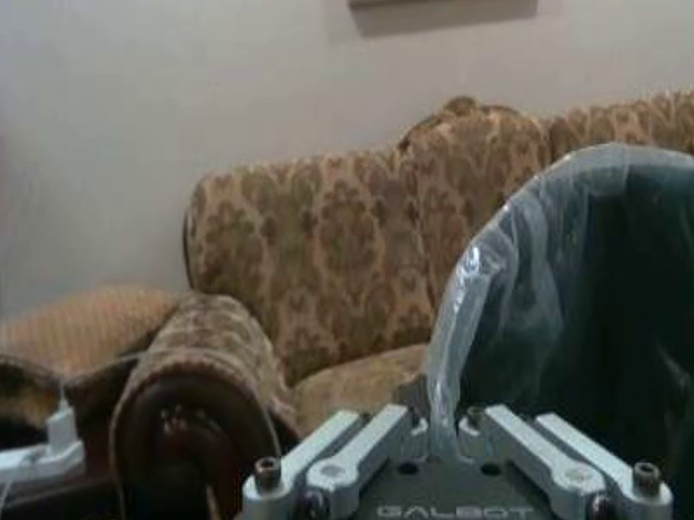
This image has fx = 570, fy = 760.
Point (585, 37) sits 2.28 metres from the camera.
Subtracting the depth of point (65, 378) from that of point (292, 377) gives 0.29 metres.
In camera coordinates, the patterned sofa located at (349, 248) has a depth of 1.84 metres.
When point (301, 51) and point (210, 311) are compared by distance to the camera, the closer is point (210, 311).
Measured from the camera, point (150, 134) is 2.04 metres away.
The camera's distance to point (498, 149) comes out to 1.95 metres.
